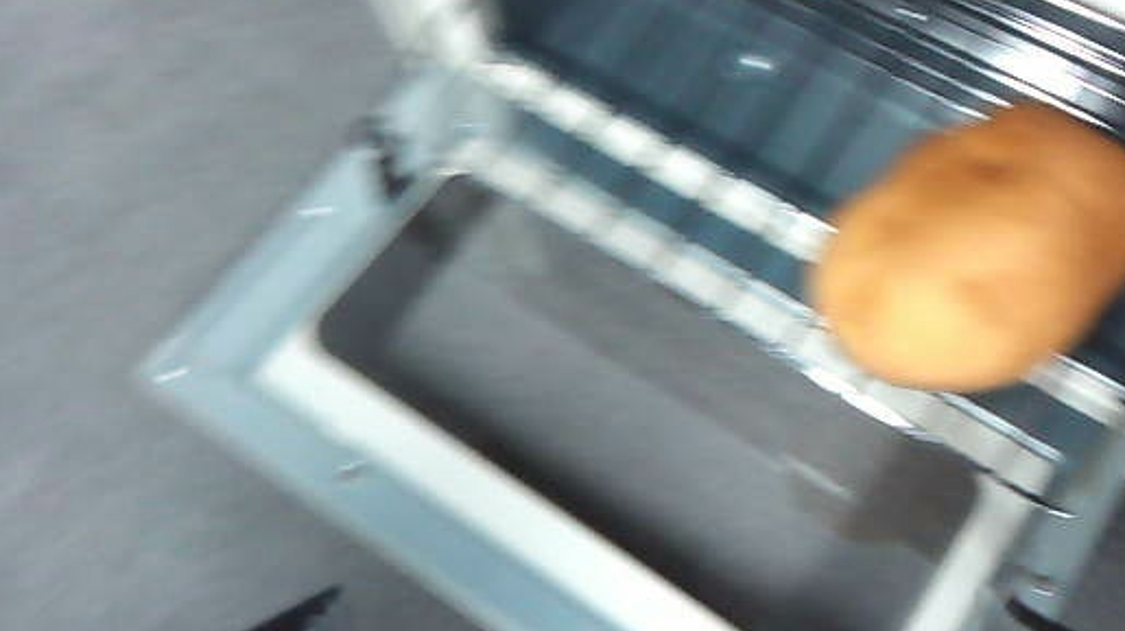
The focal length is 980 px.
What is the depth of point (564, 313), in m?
0.368
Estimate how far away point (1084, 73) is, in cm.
34.0
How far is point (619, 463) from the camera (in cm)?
34.9
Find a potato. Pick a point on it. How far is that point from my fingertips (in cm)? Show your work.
Where the fingertips would meet: at (680, 612), depth ≈ 13.4 cm
Potato: at (981, 256), depth ≈ 25.1 cm
Forward = object depth − fingertip depth = 25.1 − 13.4 = 11.7 cm
Right of the fingertips ≈ 7.6 cm
Down from the fingertips ≈ -6.8 cm
Distance = √(forward² + right² + down²) = √(11.7² + 7.6² + (-6.8)²) = 15.5 cm
